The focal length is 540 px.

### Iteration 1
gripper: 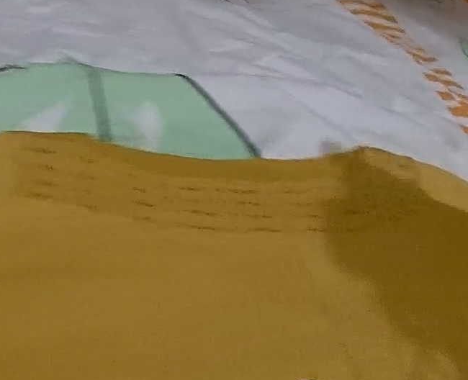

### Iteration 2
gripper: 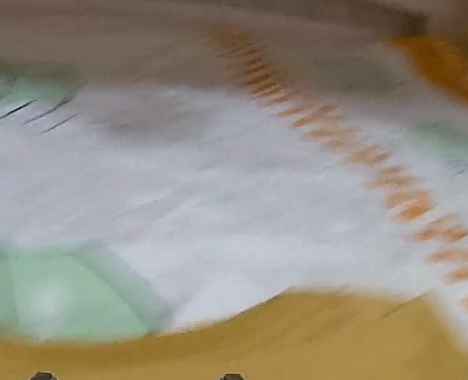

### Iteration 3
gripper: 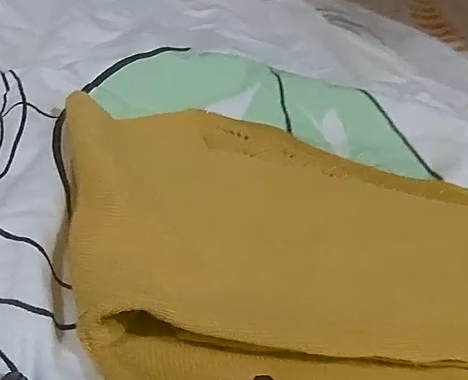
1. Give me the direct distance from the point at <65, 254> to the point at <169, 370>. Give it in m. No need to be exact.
0.05
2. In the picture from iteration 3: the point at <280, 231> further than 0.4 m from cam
no
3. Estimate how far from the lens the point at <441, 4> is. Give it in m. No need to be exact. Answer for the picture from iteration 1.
0.86
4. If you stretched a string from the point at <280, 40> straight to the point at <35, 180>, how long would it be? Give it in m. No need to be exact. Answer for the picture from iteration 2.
0.65
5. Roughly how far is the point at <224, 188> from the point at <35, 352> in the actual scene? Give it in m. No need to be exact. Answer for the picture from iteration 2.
0.24
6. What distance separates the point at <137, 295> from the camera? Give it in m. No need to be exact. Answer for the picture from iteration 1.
0.23
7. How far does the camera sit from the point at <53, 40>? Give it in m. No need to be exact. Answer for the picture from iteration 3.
0.31
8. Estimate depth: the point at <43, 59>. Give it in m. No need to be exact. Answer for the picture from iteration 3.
0.28
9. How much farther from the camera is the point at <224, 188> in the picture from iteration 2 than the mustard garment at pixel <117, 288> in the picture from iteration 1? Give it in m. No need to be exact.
0.25
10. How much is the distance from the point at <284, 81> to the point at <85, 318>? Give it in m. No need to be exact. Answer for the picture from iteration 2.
0.58
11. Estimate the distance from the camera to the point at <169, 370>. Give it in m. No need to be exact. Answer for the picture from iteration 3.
0.14
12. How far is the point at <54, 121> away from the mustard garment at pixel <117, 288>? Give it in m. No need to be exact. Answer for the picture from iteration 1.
0.14
